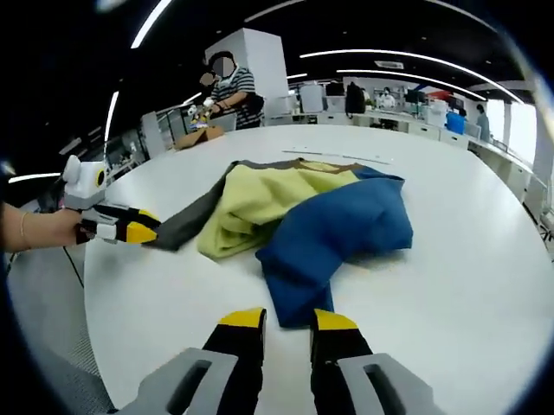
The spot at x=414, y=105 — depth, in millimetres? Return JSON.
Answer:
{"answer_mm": 3263}
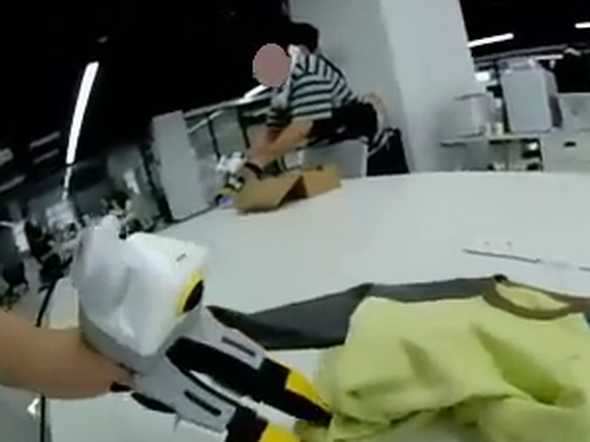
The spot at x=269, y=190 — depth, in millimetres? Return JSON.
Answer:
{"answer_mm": 1415}
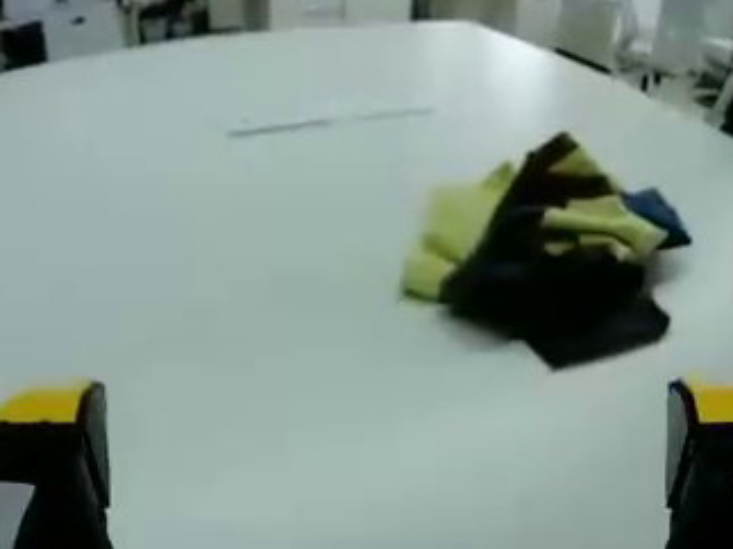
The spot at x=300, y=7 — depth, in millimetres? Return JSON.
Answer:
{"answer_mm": 2147}
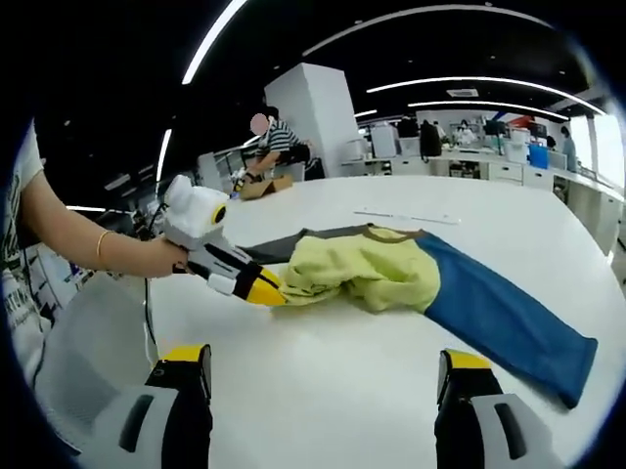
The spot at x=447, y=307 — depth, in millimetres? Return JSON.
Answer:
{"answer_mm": 202}
